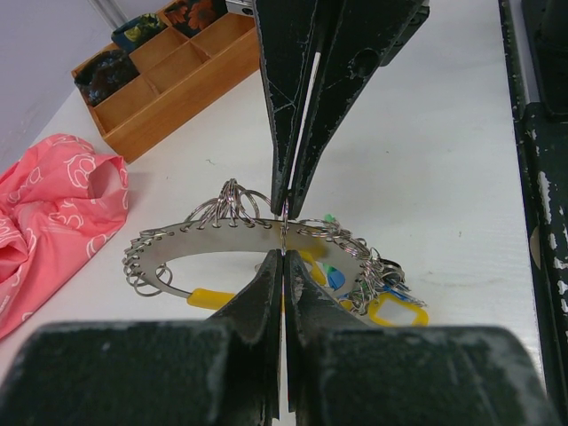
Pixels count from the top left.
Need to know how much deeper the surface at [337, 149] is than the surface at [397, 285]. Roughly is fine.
approximately 5 inches
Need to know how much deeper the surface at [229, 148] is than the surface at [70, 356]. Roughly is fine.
approximately 15 inches
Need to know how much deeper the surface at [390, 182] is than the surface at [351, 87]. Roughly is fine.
approximately 8 inches
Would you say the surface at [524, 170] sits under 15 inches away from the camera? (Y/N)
Y
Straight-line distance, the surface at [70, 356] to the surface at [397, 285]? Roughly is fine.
approximately 8 inches
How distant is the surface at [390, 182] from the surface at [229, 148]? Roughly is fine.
approximately 8 inches
